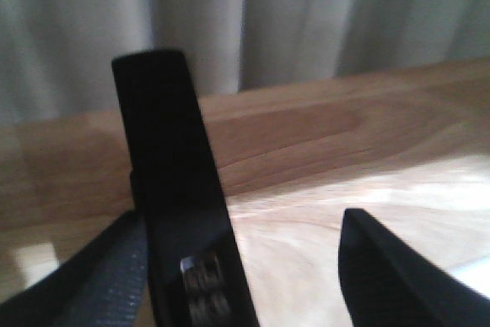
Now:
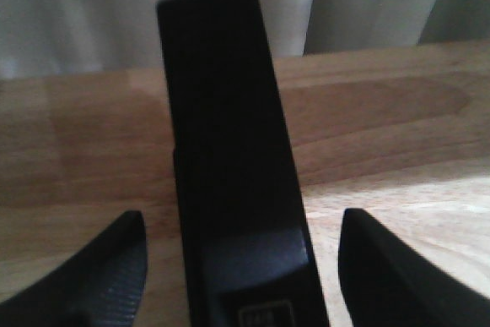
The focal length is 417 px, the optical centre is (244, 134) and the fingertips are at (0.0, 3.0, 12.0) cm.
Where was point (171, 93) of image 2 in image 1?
[127, 129]
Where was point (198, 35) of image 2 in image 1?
[145, 84]
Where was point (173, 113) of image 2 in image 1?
[129, 144]
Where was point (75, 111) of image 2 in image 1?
[43, 151]
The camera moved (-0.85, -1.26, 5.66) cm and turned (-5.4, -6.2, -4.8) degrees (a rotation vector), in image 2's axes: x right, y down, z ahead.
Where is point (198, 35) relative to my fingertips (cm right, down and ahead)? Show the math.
In image 1: (145, 84)
Lens distortion: small
Without the rotation = (145, 84) rotated by (5.4, 6.2, 4.8) degrees = (197, 39)
Disparity in y = 39 - 35 = 4 px, too small to triangulate
Depth by eye ~ 13.6 cm
Right of the camera = (x - centre x) * depth / focal length = (198 - 244) * 13.6 / 417 = -1.5 cm
Down from the camera = (y - centre y) * depth / focal length = (35 - 134) * 13.6 / 417 = -3.2 cm
Offset = (right, down, depth) - fingertips = (-1.5, -3.2, 13.6) - (0.0, 3.0, 12.0) = (-1.5, -6.2, 1.6) cm
Between the fingers? no
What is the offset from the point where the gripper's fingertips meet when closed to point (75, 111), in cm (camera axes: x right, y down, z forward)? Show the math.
In image 1: (43, 151)
Lens distortion: small
Without the rotation = (43, 151) rotated by (5.4, 6.2, 4.8) degrees = (97, 97)
Disparity in x = 97 - 75 = 22 px
Pixels from centre = 97 - 244 = -147 px
Depth = (focal length * move right - pixels from centre * move ahead) / disparity = (417 * (-0.85) - (-147) * 5.66) / 22 = (-354.45 - (-832.02)) / 22 = 477.57 / 22 = 21.7 cm
Right of the camera = (x - centre x) * depth / focal length = (75 - 244) * 21.7 / 417 = -8.8 cm
Down from the camera = (y - centre y) * depth / focal length = (111 - 134) * 21.7 / 417 = -1.2 cm
Offset = (right, down, depth) - fingertips = (-8.8, -1.2, 21.7) - (0.0, 3.0, 12.0) = (-8.8, -4.2, 9.7) cm
Between the fingers? no
